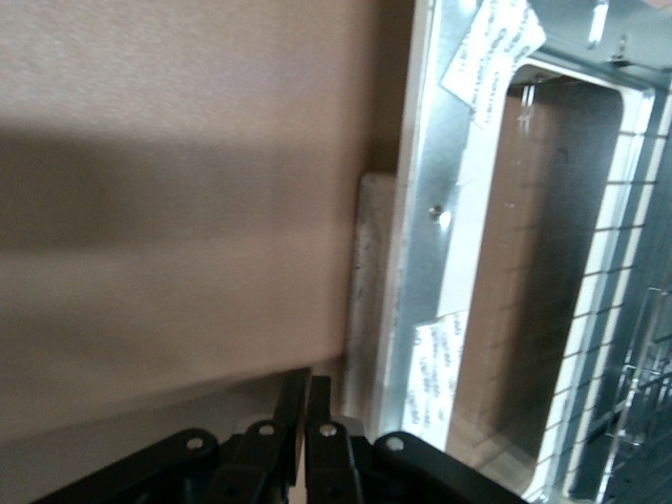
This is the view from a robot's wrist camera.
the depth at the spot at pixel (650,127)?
Looks like 19.7cm.
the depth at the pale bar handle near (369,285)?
Looks like 16.1cm.
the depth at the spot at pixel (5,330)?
Looks like 10.2cm.
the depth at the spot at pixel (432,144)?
Looks like 12.4cm.
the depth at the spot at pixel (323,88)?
Looks like 13.7cm.
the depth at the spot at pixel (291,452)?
Looks like 11.8cm.
